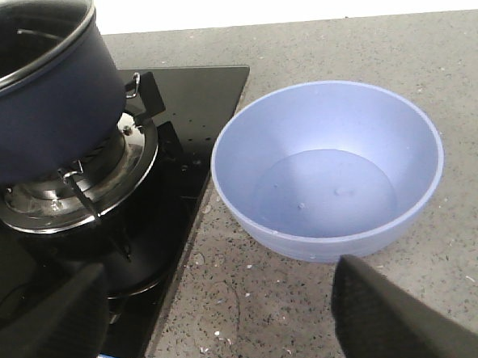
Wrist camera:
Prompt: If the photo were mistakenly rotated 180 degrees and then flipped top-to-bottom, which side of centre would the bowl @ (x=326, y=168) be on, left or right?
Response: left

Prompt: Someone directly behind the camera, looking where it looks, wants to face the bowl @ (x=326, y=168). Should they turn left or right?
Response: right

